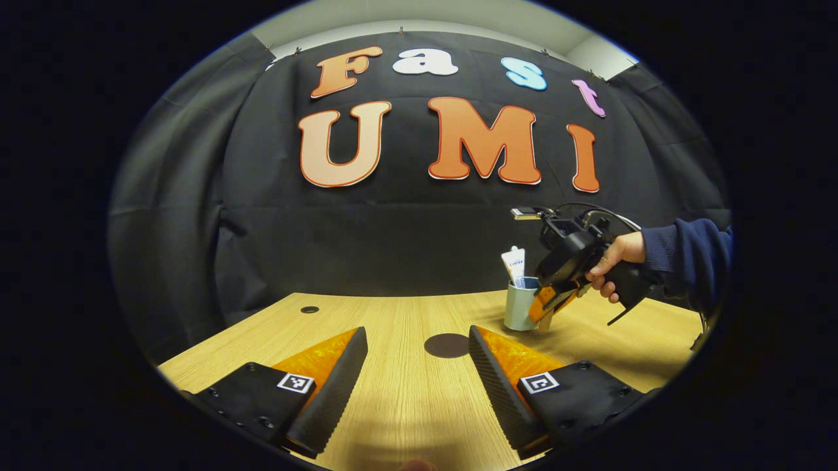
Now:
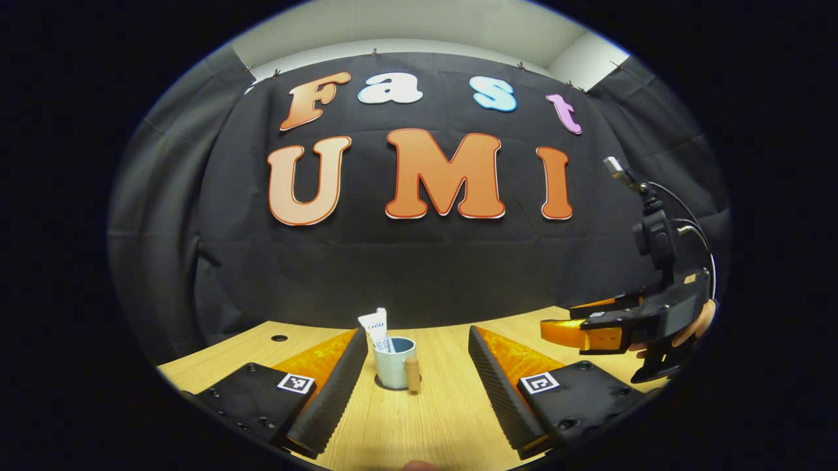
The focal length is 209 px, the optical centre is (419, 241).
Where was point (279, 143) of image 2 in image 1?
[311, 109]
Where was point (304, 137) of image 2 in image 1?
[337, 103]
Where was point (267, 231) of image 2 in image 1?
[297, 195]
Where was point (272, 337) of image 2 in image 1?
[302, 309]
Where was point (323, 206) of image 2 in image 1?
[363, 166]
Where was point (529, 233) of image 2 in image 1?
[561, 202]
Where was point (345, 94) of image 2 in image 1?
[378, 65]
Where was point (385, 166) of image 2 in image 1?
[426, 130]
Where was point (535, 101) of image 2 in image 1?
[563, 84]
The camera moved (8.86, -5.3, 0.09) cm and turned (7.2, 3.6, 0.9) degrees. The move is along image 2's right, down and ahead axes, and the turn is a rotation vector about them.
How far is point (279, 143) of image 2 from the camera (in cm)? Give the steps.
In image 1: (311, 109)
Lens distortion: too large to triangulate
Depth by eye ≈ 59.2 cm
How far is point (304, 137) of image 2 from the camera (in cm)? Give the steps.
In image 1: (337, 103)
Lens distortion: too large to triangulate
Depth by eye ≈ 59.9 cm
